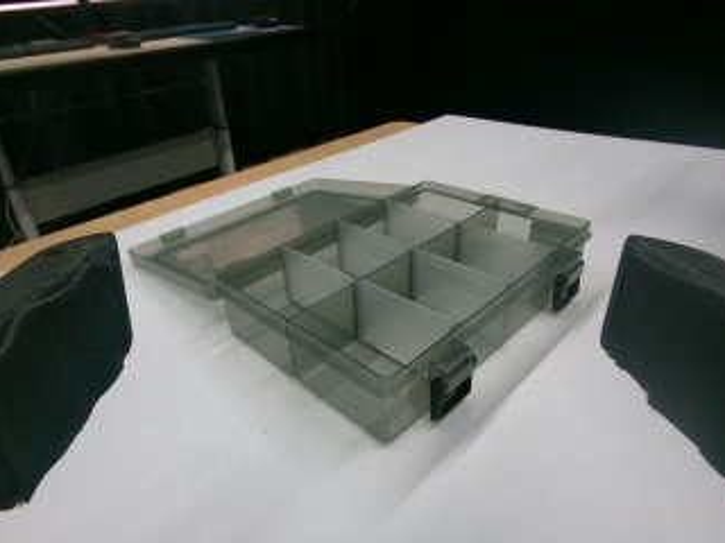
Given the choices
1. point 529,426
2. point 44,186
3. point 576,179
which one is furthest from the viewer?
point 44,186

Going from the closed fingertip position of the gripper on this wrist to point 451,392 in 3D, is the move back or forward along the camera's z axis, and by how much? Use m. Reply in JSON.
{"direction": "forward", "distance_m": 0.119}

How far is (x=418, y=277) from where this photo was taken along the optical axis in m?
0.298

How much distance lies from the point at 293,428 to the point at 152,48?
1.301m

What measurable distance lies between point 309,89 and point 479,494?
3.161 metres

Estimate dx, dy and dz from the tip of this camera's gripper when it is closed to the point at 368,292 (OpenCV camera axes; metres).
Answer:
(0.005, 0.016, 0.152)

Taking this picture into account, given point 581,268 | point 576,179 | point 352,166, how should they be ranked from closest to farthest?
point 581,268
point 576,179
point 352,166

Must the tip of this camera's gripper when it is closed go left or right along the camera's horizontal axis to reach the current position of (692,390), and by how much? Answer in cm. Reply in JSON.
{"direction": "right", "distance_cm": 5.2}

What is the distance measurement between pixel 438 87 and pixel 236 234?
119.1 cm

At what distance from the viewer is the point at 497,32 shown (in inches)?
48.13

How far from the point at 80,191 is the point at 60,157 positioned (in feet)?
1.165

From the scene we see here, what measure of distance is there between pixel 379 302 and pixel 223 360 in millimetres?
95

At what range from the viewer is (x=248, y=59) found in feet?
8.842

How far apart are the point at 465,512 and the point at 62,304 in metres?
0.174

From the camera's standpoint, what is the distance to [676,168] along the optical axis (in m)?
0.512

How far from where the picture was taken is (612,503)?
193 mm

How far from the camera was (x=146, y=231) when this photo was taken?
433 millimetres

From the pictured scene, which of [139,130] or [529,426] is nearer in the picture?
[529,426]

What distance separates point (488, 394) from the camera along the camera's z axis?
9.64 inches

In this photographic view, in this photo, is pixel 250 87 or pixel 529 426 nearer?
pixel 529 426

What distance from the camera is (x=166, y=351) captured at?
0.920 ft

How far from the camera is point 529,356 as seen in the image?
0.269 metres

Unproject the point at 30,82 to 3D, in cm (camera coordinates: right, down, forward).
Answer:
(-68.5, -39.1, 96.6)

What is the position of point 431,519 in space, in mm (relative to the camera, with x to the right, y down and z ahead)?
(26, 94, 188)

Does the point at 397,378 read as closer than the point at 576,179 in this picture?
Yes

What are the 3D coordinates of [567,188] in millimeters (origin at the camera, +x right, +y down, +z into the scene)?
(193, -78, 476)

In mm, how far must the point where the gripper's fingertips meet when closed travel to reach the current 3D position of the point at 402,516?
128
